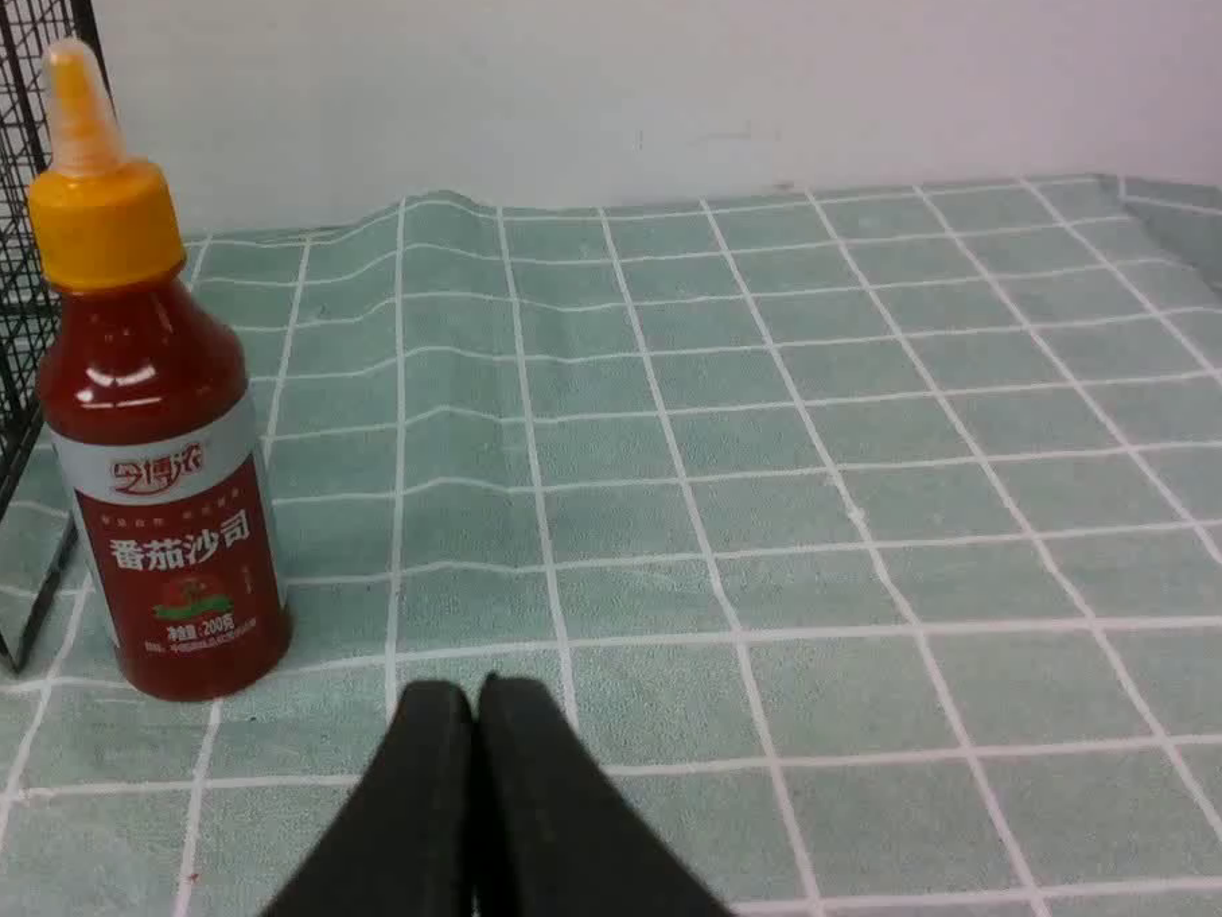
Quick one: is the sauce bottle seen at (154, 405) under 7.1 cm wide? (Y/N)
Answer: Y
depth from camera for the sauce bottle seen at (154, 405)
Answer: Around 28.7 cm.
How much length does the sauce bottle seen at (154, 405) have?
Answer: Probably 17.1 cm.
